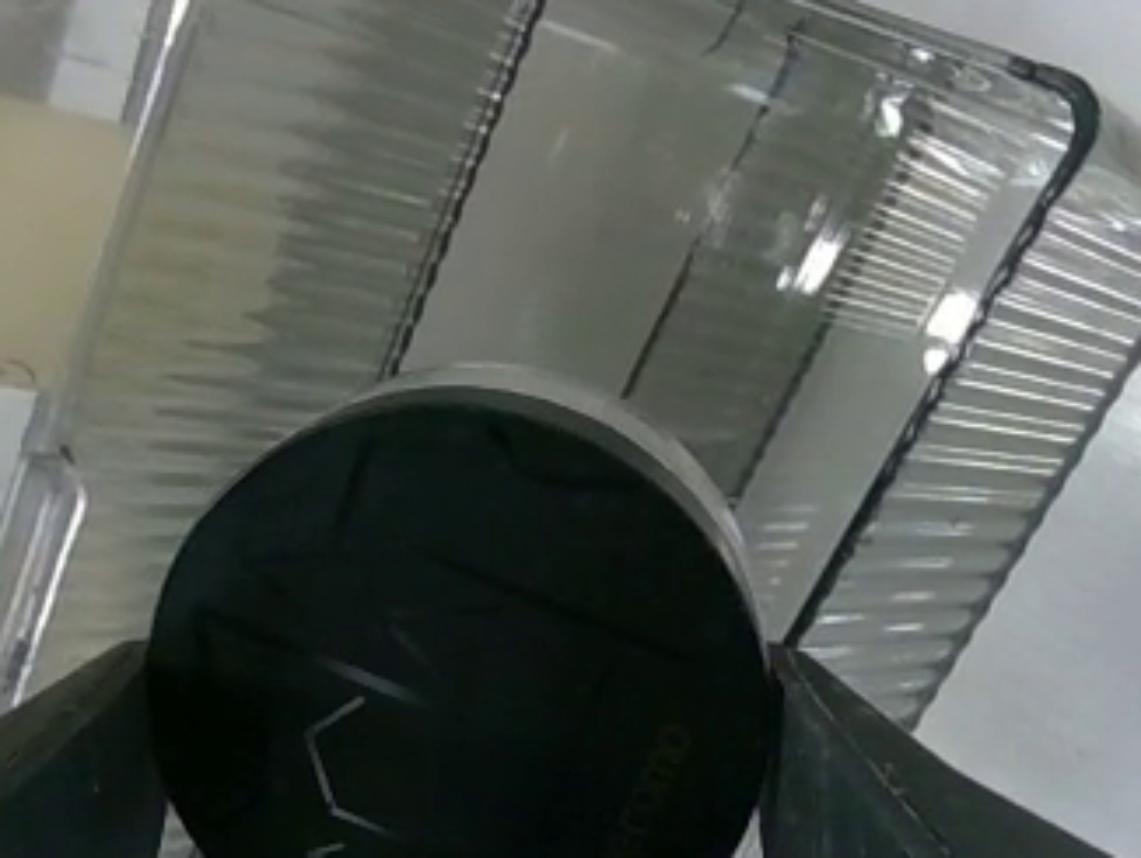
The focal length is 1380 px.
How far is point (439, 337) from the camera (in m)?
0.207
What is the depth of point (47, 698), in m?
0.123
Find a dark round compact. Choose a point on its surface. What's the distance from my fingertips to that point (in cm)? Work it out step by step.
Where the fingertips would meet: pixel (460, 678), depth ≈ 14.9 cm
Dark round compact: pixel (463, 702), depth ≈ 13.2 cm
Ahead = object depth - fingertip depth = 13.2 - 14.9 = -1.7 cm
Right of the fingertips ≈ 0.1 cm
Down from the fingertips ≈ 0.0 cm
Distance = sqrt(ahead^2 + right^2 + down^2) = sqrt((-1.7)^2 + 0.1^2 + 0.0^2) = 1.7 cm
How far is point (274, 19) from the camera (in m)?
0.166
